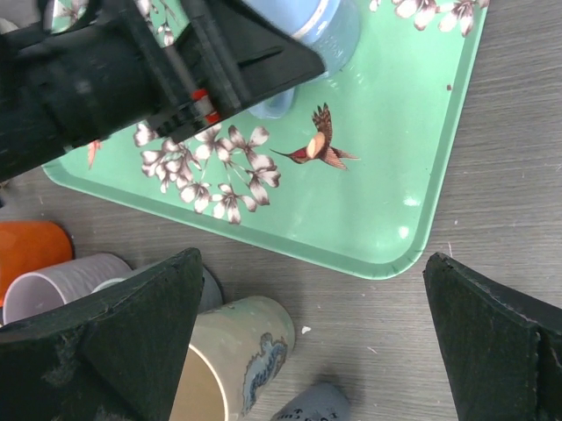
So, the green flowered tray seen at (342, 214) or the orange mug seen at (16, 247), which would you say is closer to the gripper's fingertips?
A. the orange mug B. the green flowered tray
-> B.
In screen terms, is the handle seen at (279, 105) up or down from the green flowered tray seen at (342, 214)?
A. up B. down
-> A.
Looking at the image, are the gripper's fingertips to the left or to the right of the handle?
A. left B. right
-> B.
